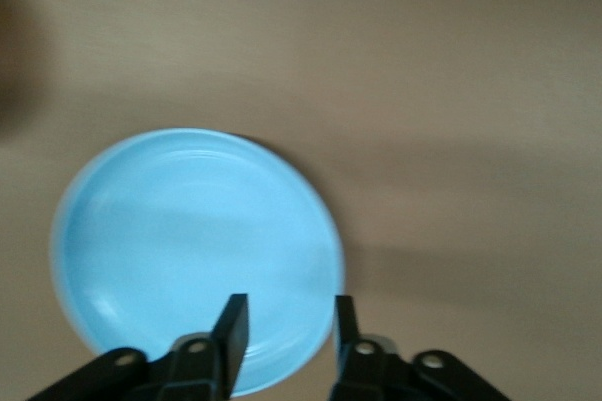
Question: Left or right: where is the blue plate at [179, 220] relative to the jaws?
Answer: left

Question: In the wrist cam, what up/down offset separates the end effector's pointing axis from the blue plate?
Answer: up by 1.6 cm

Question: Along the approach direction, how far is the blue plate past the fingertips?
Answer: approx. 11.6 cm

